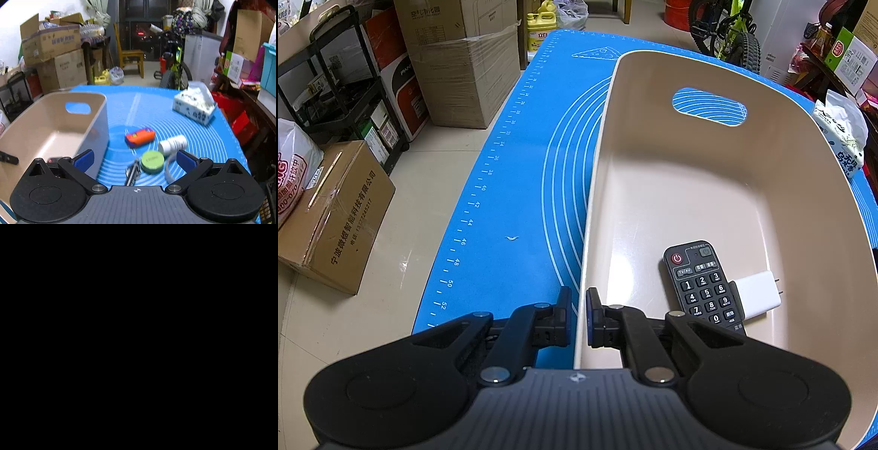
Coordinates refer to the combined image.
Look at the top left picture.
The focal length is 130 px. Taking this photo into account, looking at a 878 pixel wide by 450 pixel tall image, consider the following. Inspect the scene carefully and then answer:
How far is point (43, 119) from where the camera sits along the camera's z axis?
0.285 metres

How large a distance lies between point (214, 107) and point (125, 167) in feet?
1.045

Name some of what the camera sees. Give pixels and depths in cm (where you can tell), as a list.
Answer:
- green round tin (152,161): 25.2 cm
- orange case (140,137): 30.7 cm
- bin (52,120): 31.6 cm
- tissue pack (195,106): 36.3 cm
- pale band (167,170)
- white pill bottle (173,145): 26.5 cm

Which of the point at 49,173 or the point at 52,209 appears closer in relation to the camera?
the point at 52,209

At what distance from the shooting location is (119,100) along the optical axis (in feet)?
1.599

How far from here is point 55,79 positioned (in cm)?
79.7

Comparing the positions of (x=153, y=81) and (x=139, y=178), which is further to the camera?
(x=153, y=81)

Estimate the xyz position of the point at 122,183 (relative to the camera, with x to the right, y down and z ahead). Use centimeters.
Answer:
(-3.0, 12.0, 23.0)

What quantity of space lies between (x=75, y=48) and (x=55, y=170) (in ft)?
3.815

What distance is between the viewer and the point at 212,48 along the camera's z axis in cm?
103.0

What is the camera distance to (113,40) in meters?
1.810

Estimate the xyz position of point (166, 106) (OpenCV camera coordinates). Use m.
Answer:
(0.103, -0.056, 0.456)

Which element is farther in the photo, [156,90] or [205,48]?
[205,48]

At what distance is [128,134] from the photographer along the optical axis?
1.025 ft

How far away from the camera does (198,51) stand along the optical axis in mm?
1145

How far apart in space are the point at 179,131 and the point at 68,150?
0.997ft

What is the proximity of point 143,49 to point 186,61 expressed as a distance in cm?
164.0

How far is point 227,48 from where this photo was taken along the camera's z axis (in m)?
0.820
